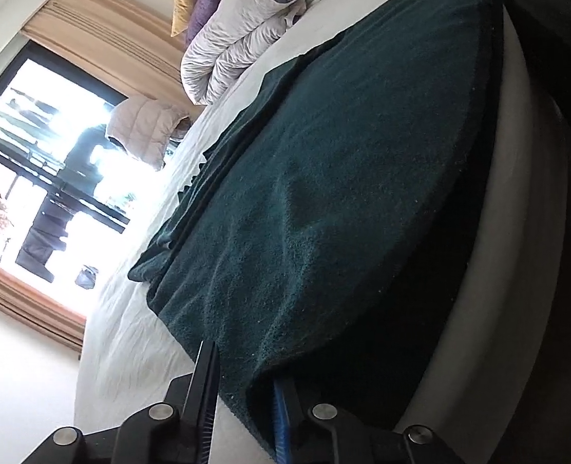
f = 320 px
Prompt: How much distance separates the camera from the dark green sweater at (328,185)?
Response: About 8.5 inches

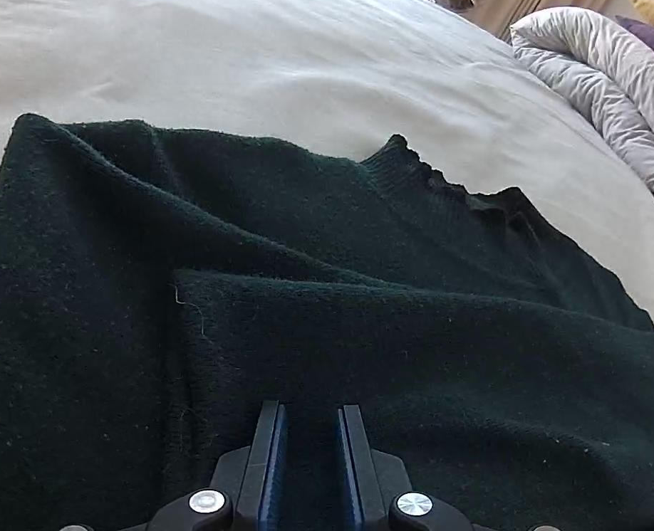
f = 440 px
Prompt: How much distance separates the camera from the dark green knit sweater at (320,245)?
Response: About 7.0 inches

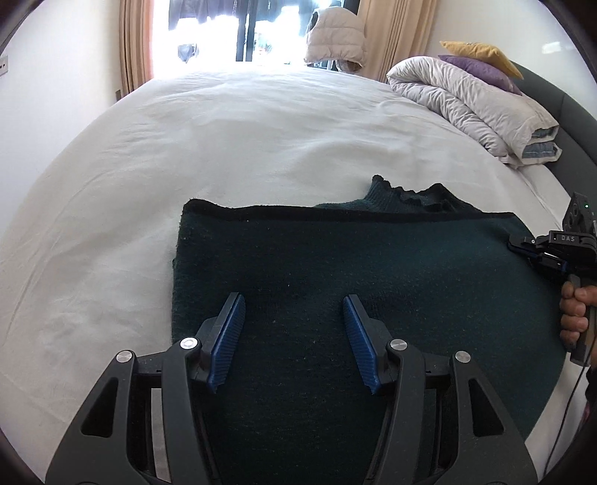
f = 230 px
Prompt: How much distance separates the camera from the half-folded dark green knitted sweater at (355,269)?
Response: About 5.5 inches

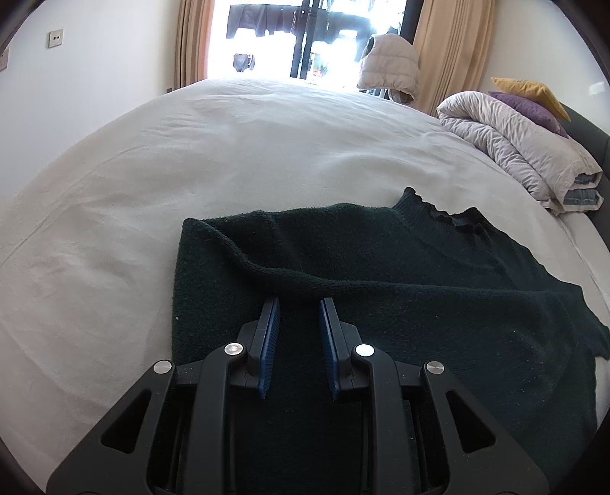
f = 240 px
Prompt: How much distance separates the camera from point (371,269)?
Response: About 6.1 inches

